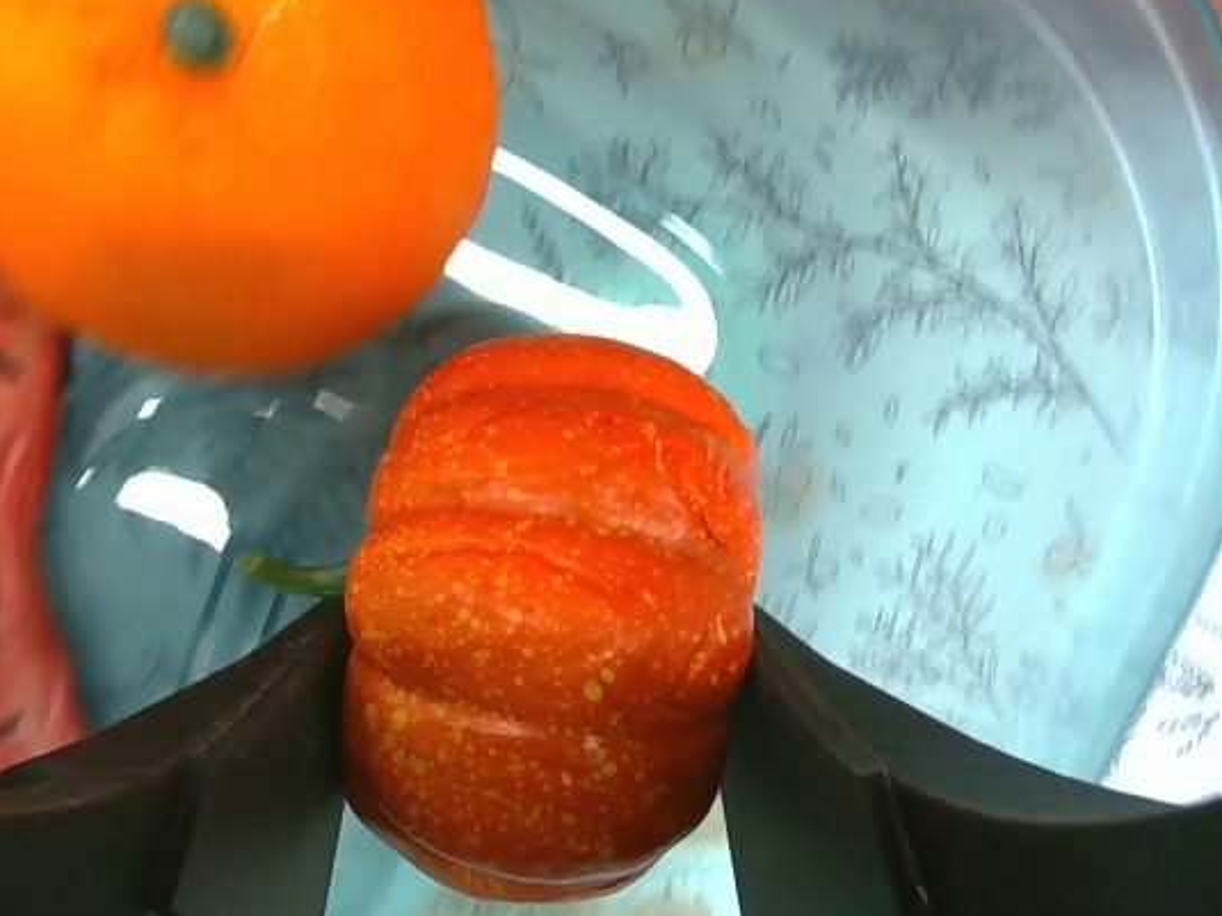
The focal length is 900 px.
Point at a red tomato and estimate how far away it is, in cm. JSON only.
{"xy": [549, 599], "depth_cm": 9.9}
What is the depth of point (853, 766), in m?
0.078
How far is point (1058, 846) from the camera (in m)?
0.045
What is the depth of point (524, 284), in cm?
17.7
